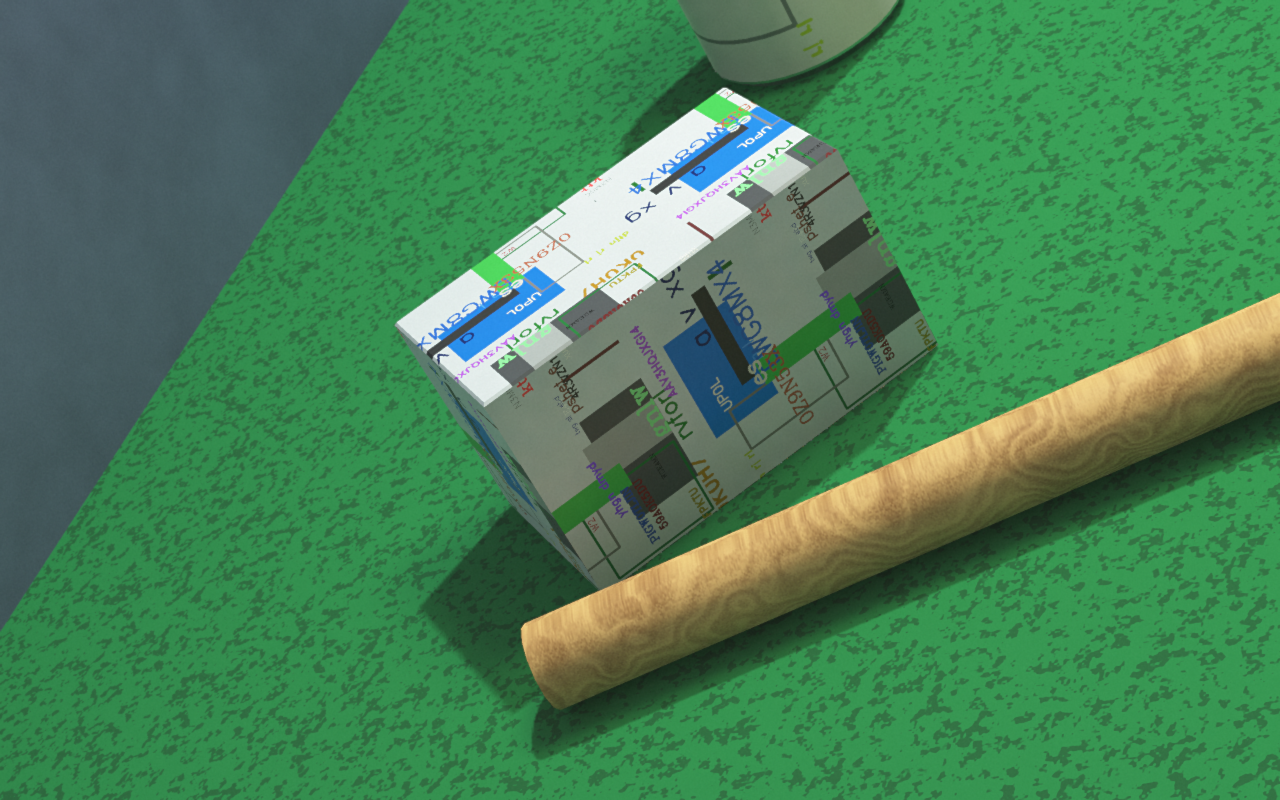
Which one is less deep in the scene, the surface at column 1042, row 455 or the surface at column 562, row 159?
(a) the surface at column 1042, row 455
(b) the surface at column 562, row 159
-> (a)
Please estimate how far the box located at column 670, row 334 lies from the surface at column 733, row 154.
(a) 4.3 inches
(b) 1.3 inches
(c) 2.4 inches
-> (c)
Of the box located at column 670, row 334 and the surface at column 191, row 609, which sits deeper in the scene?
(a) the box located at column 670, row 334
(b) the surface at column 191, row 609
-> (b)
